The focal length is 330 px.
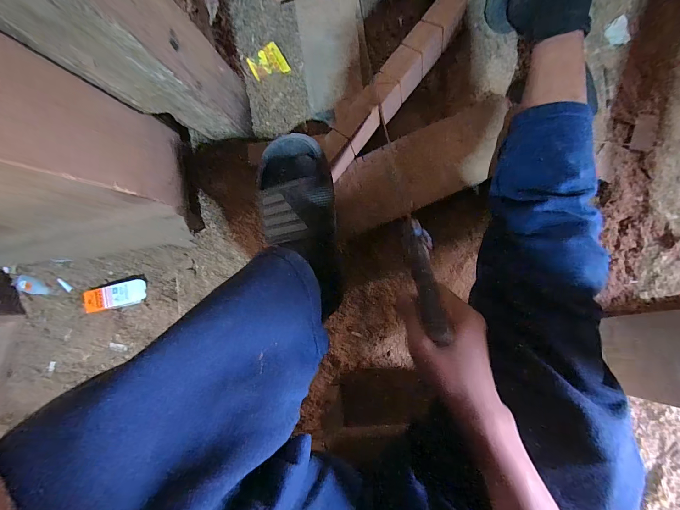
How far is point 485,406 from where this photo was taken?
0.272 meters

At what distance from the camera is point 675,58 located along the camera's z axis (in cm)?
50.5

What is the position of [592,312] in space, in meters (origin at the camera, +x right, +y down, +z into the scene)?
(0.260, 0.059, 0.336)

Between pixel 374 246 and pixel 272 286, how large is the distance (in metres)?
0.319

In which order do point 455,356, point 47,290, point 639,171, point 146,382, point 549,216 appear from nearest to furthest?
point 146,382, point 455,356, point 549,216, point 639,171, point 47,290

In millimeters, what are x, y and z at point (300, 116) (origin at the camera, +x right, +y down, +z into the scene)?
(-68, -240, 566)

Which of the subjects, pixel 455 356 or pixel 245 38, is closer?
pixel 455 356

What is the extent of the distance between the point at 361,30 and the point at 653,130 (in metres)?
0.489

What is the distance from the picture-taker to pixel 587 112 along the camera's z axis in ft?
1.319

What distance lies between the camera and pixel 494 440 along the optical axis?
26.3cm

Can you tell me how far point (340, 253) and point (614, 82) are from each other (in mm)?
526

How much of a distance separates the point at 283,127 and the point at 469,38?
13.30 inches

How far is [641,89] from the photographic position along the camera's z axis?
1.707 ft

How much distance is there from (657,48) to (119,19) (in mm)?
738

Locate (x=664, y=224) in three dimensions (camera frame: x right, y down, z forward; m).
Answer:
(0.519, -0.049, 0.523)

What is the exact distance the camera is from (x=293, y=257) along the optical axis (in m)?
0.298

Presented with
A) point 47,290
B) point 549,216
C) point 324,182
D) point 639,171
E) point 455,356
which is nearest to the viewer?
point 455,356

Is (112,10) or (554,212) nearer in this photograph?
(112,10)

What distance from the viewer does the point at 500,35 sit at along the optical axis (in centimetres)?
53.8

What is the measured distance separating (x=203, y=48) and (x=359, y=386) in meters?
0.569

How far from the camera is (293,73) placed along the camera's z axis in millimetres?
567

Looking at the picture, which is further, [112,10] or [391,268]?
[391,268]

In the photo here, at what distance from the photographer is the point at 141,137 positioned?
486 mm
